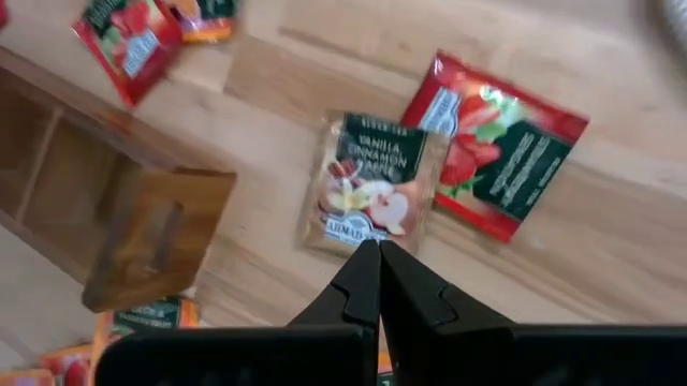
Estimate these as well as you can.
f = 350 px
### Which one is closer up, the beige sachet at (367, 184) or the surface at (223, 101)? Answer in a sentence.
Of the beige sachet at (367, 184) and the surface at (223, 101), the shallower in depth is the beige sachet at (367, 184).

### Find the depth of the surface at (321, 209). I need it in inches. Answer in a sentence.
The surface at (321, 209) lies at roughly 7.3 in from the camera.

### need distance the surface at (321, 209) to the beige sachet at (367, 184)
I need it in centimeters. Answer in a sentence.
Measured point to point, the surface at (321, 209) and the beige sachet at (367, 184) are 2.9 cm apart.

